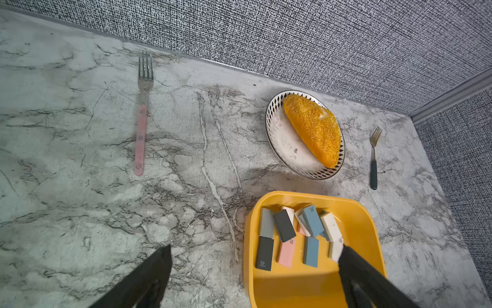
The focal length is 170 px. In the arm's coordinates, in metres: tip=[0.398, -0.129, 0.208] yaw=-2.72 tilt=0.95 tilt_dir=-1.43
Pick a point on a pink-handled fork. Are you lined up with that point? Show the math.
Pink-handled fork: at (142, 120)
Going straight down, the gripper lands at: (204, 245)
Error right in the image ≈ -0.122 m
Error up in the image ≈ 0.176 m
Image right, in the arm's axes = (cos(yaw), sin(yaw)) = (cos(-2.72), sin(-2.72)) = (-0.912, -0.409)
Image up, in the arm's axes = (-sin(yaw), cos(yaw)) = (0.409, -0.912)
Move = error right * image right + error up * image up = -0.122 * (-0.912, -0.409) + 0.176 * (0.409, -0.912) = (0.183, -0.111) m
New position = tip + move = (0.398, -0.129) + (0.183, -0.111) = (0.581, -0.240) m
Distance to move = sqrt(0.183^2 + (-0.111)^2) = 0.214 m
Lined up (within 0.02 m)? 0.214 >= 0.02, so no
